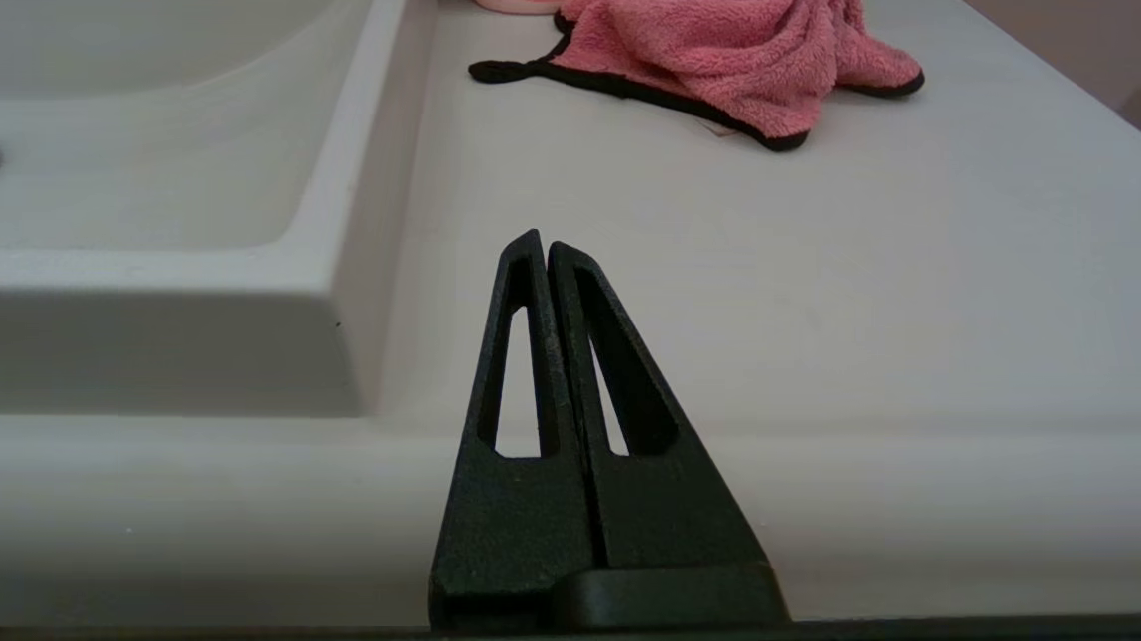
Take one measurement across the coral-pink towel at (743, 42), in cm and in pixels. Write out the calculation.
Real span ~ 19.9 cm
Edge pixels: (567, 2), (922, 84)
Span in the image = sqrt((922 - 567)**2 + (84 - 2)**2) = 364 px
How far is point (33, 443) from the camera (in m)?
0.182
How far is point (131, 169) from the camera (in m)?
0.365
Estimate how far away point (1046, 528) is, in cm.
18.0
